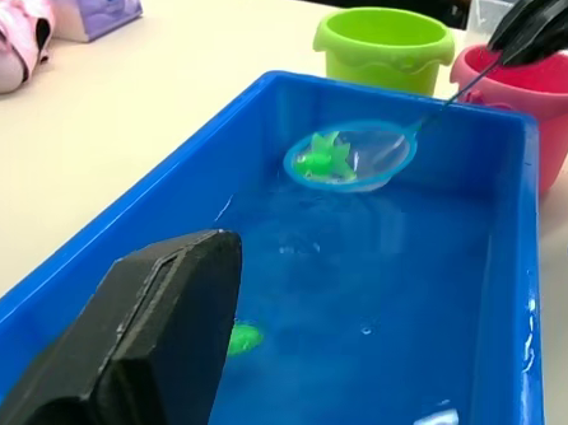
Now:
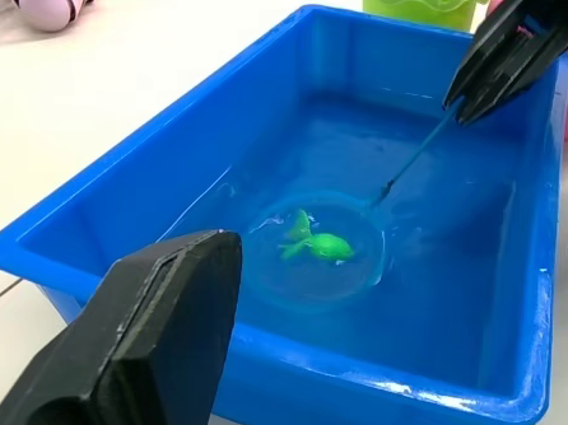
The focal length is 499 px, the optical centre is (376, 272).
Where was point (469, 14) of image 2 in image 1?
[432, 77]
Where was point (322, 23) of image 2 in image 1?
[287, 90]
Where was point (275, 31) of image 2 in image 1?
[238, 100]
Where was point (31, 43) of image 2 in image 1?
out of view
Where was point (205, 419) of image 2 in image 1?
on the gripper
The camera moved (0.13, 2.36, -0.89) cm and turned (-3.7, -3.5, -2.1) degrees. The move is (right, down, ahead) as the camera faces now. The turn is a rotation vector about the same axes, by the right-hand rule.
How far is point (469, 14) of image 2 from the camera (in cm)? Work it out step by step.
Same point in image 1: (432, 77)
Lens distortion: small
Without the rotation = (432, 77) rotated by (3.7, 3.5, 2.1) degrees = (473, 40)
Shift in y = 40 − 14 = 26 px
Pixels from centre = 40 − 272 = -232 px
Depth = (focal length × move down − pixels from centre × move ahead) ÷ shift = (499 × 2.36 − (-232) × (-0.89)) ÷ 26 = (1177.64 − 206.48) ÷ 26 = 971.16 ÷ 26 = 37.4 cm
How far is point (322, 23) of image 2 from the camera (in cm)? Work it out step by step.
Same point in image 1: (287, 90)
Lens distortion: small
Without the rotation = (287, 90) rotated by (3.7, 3.5, 2.1) degrees = (324, 52)
Shift in y = 52 − 23 = 29 px
Pixels from centre = 52 − 272 = -220 px
Depth = (focal length × move down − pixels from centre × move ahead) ÷ shift = (499 × 2.36 − (-220) × (-0.89)) ÷ 29 = (1177.64 − 195.8) ÷ 29 = 981.84 ÷ 29 = 33.9 cm
